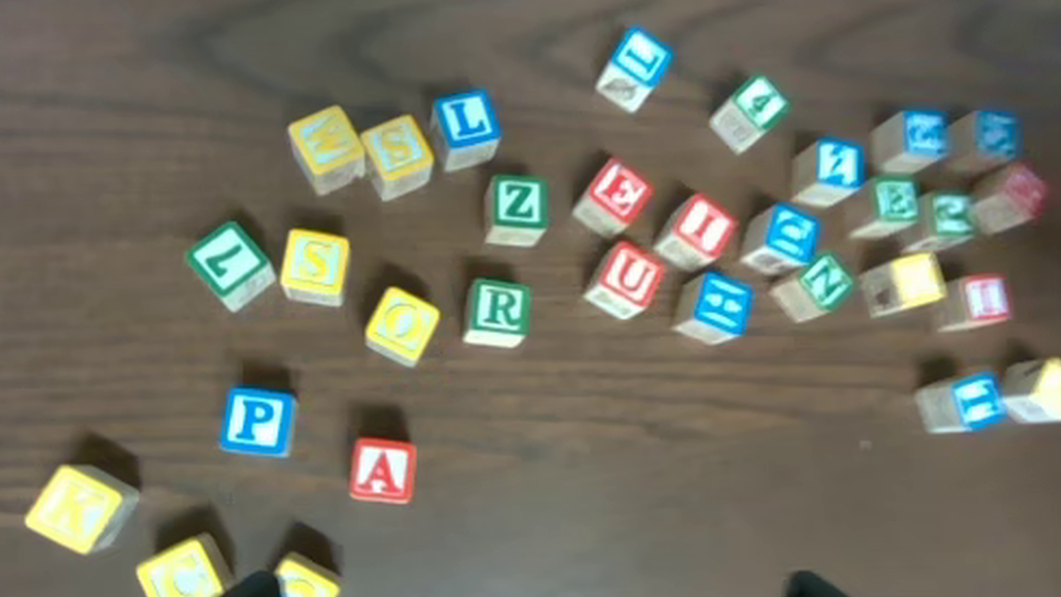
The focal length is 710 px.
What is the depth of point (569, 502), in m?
0.40
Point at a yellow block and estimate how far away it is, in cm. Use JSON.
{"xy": [320, 133], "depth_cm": 36.8}
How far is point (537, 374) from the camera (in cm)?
40.6
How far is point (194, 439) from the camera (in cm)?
36.2
